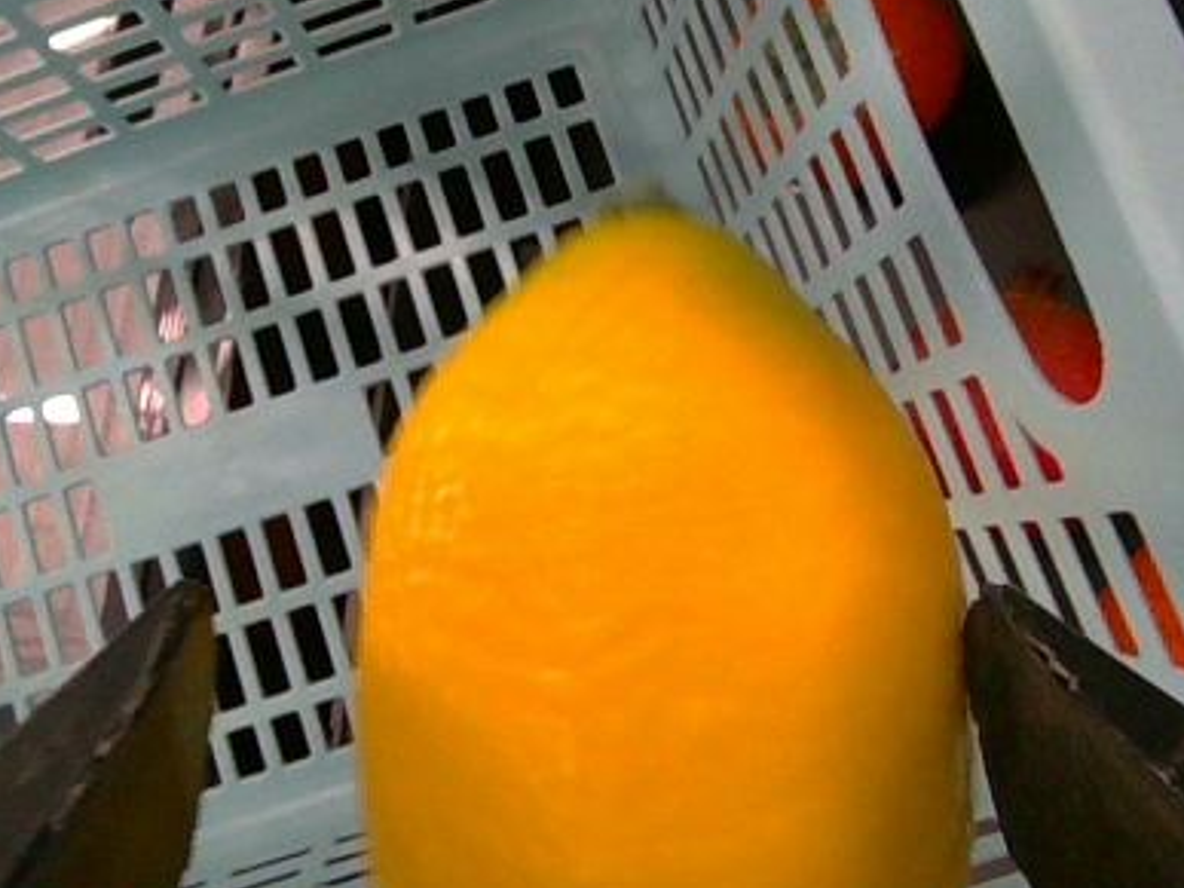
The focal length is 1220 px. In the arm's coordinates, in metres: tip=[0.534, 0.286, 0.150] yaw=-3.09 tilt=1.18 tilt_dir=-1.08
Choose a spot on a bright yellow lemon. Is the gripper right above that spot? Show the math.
Bright yellow lemon: at (662, 650)
Spot straight below the gripper: (572, 630)
Offset right in the picture ≈ 0.011 m
Offset up in the picture ≈ -0.005 m
Picture right, in the arm's axes = (cos(yaw), sin(yaw)) = (cos(-3.09), sin(-3.09)) = (-0.999, -0.052)
Picture up, in the arm's axes = (-sin(yaw), cos(yaw)) = (0.052, -0.999)
Move = offset right · picture right + offset up · picture up = 0.011 · (-0.999, -0.052) + (-0.005) · (0.052, -0.999) = (-0.011, 0.004) m
New position = tip + move = (0.534, 0.286) + (-0.011, 0.004) = (0.523, 0.290) m
Distance to move = √((-0.011)² + 0.004²) = 0.012 m
Lined up (within 0.02 m)? 0.012 < 0.02, so yes
